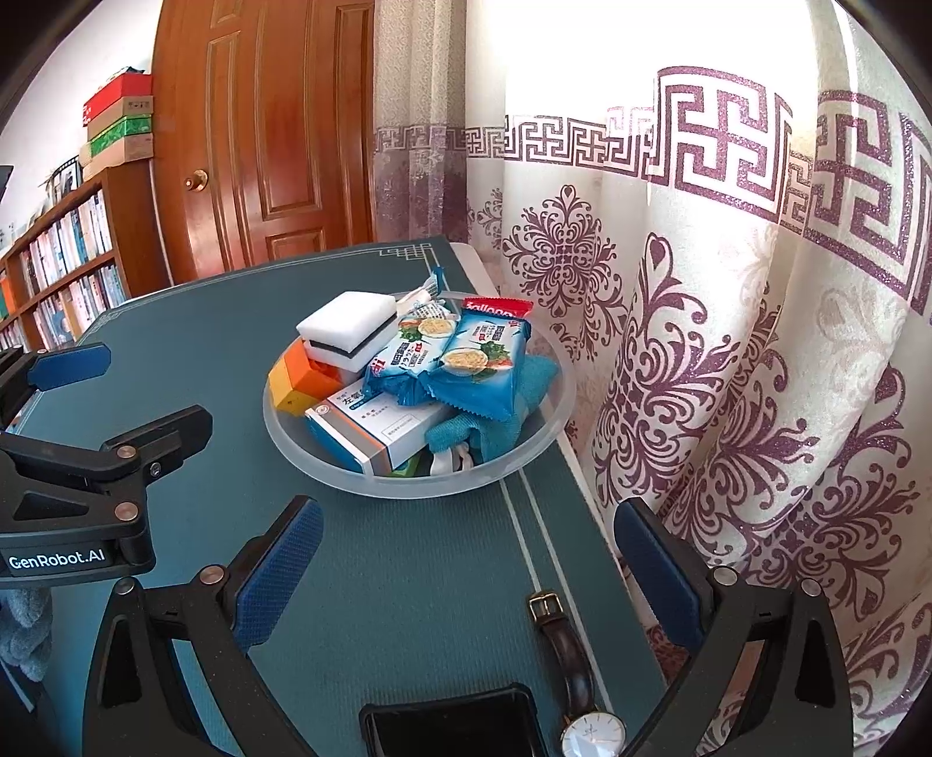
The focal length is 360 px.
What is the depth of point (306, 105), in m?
0.694
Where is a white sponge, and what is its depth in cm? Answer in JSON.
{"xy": [349, 324], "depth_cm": 19.9}
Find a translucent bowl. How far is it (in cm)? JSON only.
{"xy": [290, 431], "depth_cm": 20.6}
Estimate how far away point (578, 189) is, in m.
0.299
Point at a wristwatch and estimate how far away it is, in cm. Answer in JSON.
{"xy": [574, 669], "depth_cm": 11.9}
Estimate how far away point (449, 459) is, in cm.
20.3
